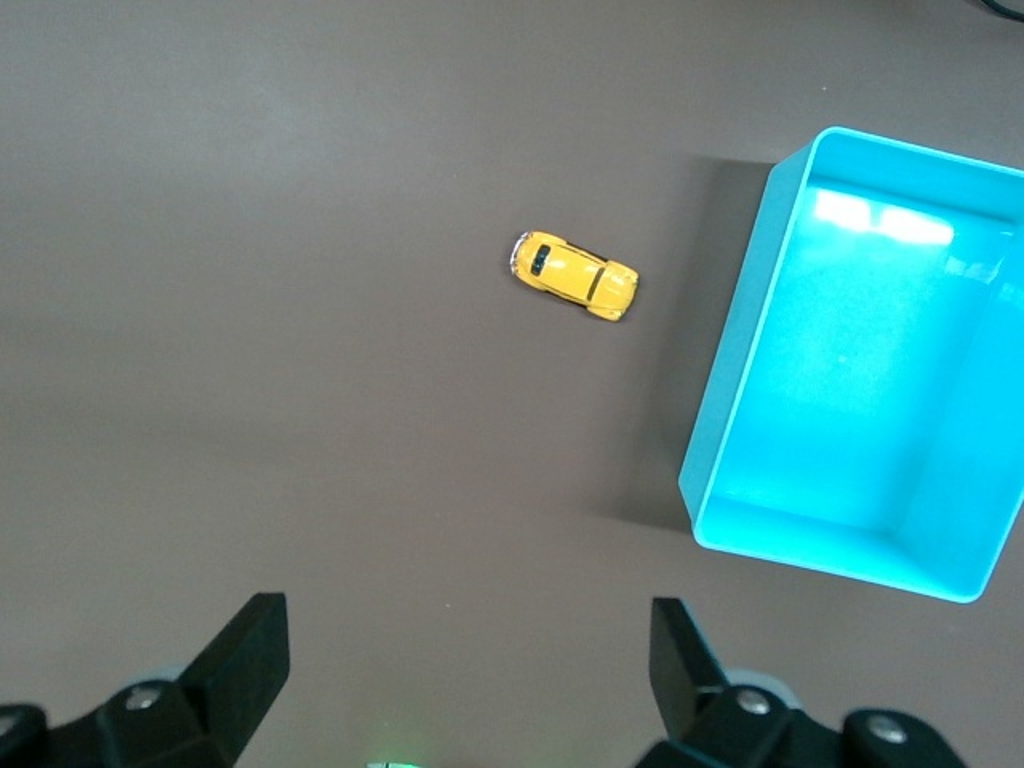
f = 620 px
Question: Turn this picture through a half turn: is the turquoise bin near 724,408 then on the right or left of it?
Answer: Left.

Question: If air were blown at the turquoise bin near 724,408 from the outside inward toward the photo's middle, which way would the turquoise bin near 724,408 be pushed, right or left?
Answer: Left.

